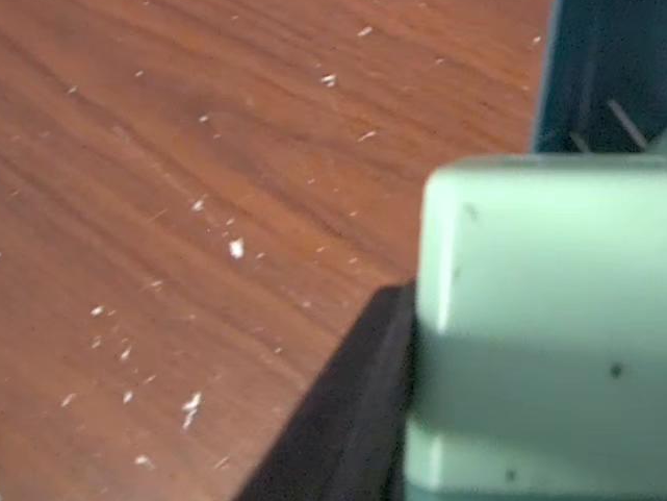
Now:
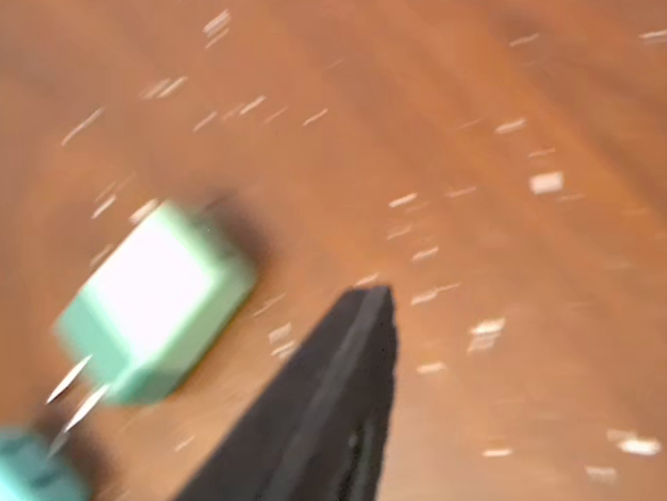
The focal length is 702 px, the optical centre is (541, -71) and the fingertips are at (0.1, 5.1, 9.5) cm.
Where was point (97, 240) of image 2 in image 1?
out of view
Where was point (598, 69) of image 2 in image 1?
[277, 126]
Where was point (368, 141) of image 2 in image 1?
[55, 263]
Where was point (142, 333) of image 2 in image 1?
out of view
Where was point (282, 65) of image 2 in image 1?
out of view
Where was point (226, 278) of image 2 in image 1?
out of view
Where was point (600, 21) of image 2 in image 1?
[276, 79]
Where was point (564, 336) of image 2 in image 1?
[266, 385]
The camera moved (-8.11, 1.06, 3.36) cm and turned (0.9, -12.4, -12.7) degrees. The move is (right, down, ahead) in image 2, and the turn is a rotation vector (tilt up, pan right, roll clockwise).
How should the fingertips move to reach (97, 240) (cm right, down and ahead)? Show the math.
Match in image 1: out of view, so can't triangulate
Depth: about 27.5 cm
Right of the camera: about -17.5 cm
Down from the camera: about 11.4 cm
Offset = (right, down, depth) - fingertips = (-17.5, 11.4, 27.5) - (0.1, 5.1, 9.5) = (-17.6, 6.3, 18.0) cm
Between the fingers? no
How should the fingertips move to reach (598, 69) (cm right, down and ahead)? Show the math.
Match in image 1: (277, 126)
Lens distortion: small
Without the rotation = (277, 126) rotated by (-0.9, 12.4, 12.7) degrees = (403, 82)
Disparity in x = 403 - 598 = -195 px
Pixels from centre = 403 - 541 = -138 px
Depth = (focal length * move right - pixels from centre * move ahead) / disparity = (702 * (-8.11) - (-138) * 3.36) / (-195) = (-5693.22 - (-463.68)) / (-195) = -5229.54 / (-195) = 26.8 cm
Right of the camera: about 2.2 cm
Down from the camera: about 5.0 cm
Offset = (right, down, depth) - fingertips = (2.2, 5.0, 26.8) - (0.1, 5.1, 9.5) = (2.1, -0.1, 17.3) cm
Between the fingers? no
